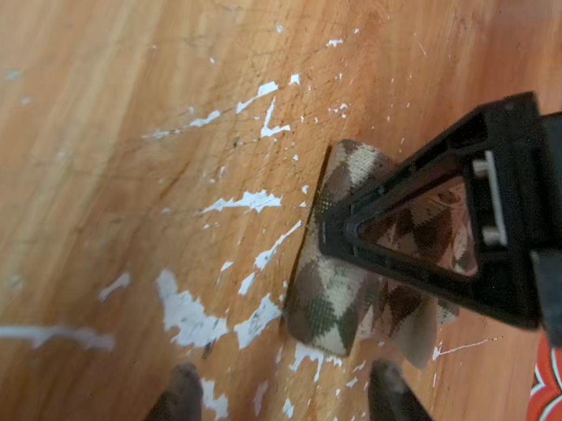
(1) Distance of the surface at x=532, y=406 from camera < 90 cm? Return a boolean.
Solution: True
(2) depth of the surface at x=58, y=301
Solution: About 10.6 cm
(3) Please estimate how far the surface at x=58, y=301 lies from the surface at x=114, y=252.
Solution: About 1.8 cm
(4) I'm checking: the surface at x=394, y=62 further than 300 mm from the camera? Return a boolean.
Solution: False
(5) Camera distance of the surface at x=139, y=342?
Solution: About 12.5 cm
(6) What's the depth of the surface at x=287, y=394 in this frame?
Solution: About 18.0 cm
